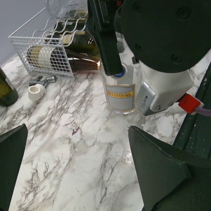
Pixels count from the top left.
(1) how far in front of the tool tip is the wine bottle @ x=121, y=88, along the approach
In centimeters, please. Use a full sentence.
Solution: In the gripper's forward direction, the gap from the tips to the wine bottle @ x=121, y=88 measures 18.1 centimeters.
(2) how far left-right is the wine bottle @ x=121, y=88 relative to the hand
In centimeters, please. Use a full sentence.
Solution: Measured sideways from the fingers, the position of the wine bottle @ x=121, y=88 is 8.2 centimeters to the right.
